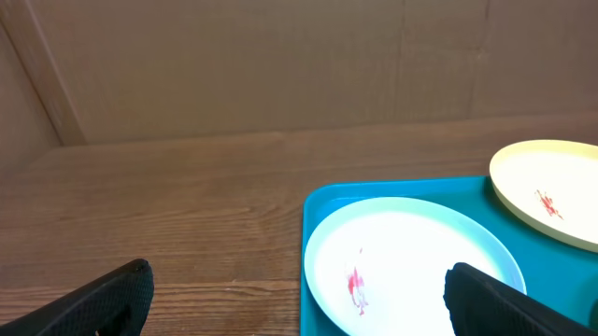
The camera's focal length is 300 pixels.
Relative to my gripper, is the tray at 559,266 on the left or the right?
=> right
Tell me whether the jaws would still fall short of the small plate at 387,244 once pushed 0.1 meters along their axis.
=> yes
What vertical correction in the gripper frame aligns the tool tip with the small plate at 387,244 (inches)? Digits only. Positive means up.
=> -5
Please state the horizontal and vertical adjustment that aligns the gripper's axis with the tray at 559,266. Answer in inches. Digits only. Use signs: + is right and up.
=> [+10, -5]
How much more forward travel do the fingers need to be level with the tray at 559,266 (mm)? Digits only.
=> 142
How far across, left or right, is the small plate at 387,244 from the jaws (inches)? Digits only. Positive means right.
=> +4
